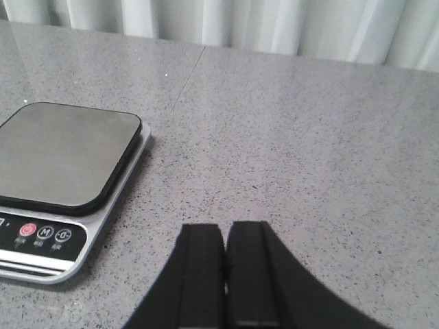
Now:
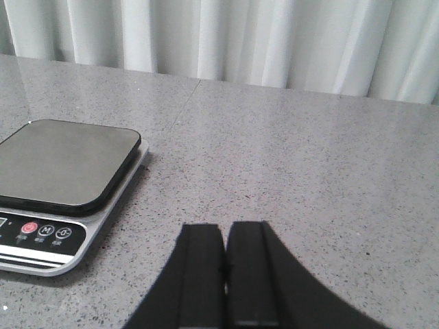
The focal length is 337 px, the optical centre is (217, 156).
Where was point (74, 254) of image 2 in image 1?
[75, 260]
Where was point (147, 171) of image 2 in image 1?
[150, 157]
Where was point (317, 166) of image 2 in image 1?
[329, 150]
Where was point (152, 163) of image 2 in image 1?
[155, 148]
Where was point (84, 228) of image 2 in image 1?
[84, 230]
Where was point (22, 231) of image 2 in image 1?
[21, 233]
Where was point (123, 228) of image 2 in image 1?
[125, 224]
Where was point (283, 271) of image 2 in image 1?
on the gripper
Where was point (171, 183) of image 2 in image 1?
[175, 172]
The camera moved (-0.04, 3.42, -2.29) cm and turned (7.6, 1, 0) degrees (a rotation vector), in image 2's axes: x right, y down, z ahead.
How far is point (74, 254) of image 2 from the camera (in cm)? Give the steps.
In image 1: (75, 260)
Lens distortion: small
Without the rotation = (75, 260) rotated by (-7.6, -1, 0) degrees = (60, 312)
Shift in y = 312 − 254 = 58 px
Pixels from centre = 312 − 156 = 156 px
Depth = (focal length × move down − pixels from centre × move ahead) ÷ shift = (337 × 3.42 − 156 × (-2.29)) ÷ 58 = (1152.54 − (-357.24)) ÷ 58 = 1509.78 ÷ 58 = 26.0 cm
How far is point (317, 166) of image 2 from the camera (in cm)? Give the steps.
In image 1: (329, 150)
Lens distortion: small
Without the rotation = (329, 150) rotated by (-7.6, -1, 0) degrees = (323, 195)
Shift in y = 195 − 166 = 29 px
Pixels from centre = 195 − 156 = 39 px
Depth = (focal length × move down − pixels from centre × move ahead) ÷ shift = (337 × 3.42 − 39 × (-2.29)) ÷ 29 = (1152.54 − (-89.31)) ÷ 29 = 1241.85 ÷ 29 = 42.8 cm
